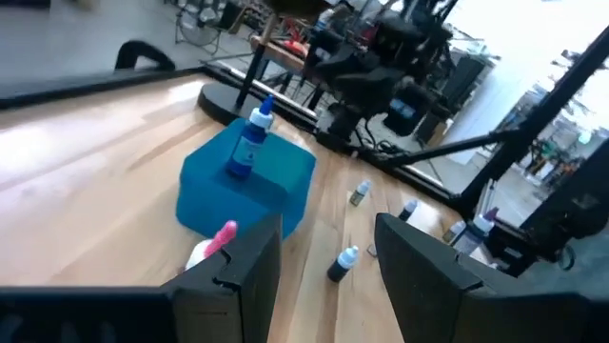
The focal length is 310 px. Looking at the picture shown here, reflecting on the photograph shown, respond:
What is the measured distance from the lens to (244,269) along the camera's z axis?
65 millimetres

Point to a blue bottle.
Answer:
[249,143]

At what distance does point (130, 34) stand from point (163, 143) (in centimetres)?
381.4

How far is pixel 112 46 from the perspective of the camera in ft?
9.690

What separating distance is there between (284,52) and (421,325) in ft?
5.975

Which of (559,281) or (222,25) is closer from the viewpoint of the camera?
(559,281)

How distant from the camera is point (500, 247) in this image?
0.803 meters

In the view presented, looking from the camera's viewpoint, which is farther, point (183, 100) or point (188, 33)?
point (188, 33)

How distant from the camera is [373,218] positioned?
1.738 feet

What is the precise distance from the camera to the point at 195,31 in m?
4.205

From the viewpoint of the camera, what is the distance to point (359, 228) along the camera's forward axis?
47.8 cm

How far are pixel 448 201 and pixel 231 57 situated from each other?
4021mm

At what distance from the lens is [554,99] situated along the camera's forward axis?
0.652 m

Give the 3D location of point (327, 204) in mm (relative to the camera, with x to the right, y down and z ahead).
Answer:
(34, 48, 497)

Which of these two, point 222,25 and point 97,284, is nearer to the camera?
point 97,284

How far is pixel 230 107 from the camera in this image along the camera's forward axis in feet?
1.861

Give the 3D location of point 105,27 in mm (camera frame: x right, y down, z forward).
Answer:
(-2148, -1568, 3248)

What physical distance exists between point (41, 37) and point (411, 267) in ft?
10.965
